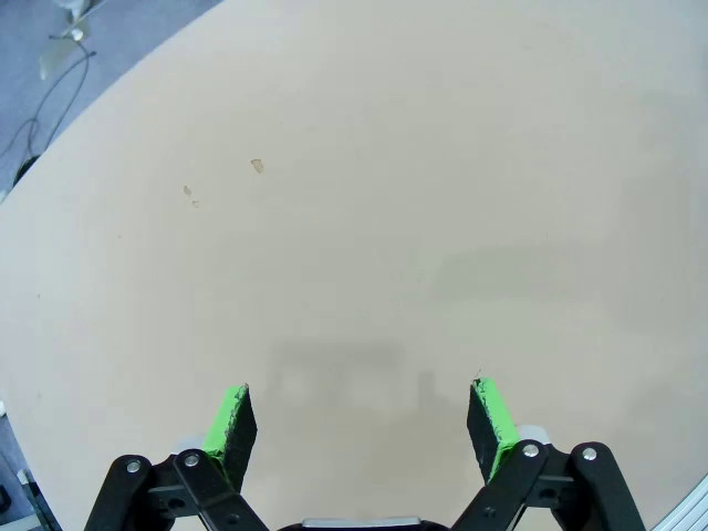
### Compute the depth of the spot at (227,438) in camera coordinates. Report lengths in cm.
10.5 cm.

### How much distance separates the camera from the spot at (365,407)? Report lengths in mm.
250 mm.

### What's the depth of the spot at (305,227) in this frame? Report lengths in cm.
26.6 cm.

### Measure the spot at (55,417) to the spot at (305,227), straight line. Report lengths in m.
0.284 m.

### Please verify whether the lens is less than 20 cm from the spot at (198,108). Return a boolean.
False

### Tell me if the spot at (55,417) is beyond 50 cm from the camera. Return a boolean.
False

